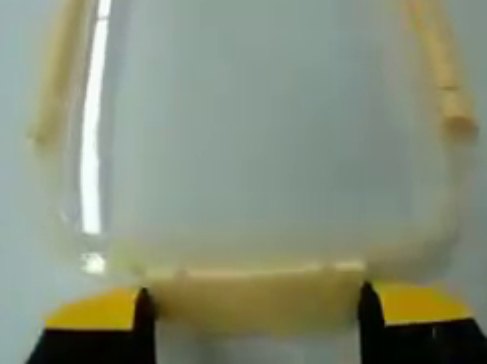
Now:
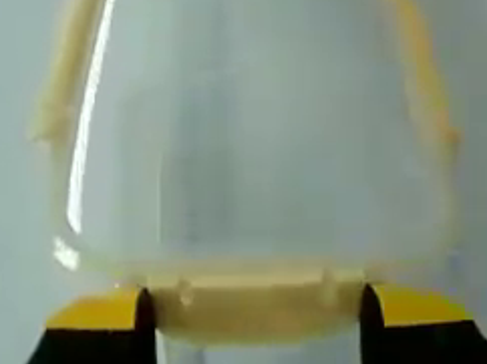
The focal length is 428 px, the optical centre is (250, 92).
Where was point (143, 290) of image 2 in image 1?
on the gripper
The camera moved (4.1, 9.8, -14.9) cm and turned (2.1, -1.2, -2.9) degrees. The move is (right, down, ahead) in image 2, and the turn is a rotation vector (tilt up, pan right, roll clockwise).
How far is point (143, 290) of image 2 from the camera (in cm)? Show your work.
Same point in image 1: it moves with the camera, so can't triangulate
Estimated depth ≈ 9.8 cm
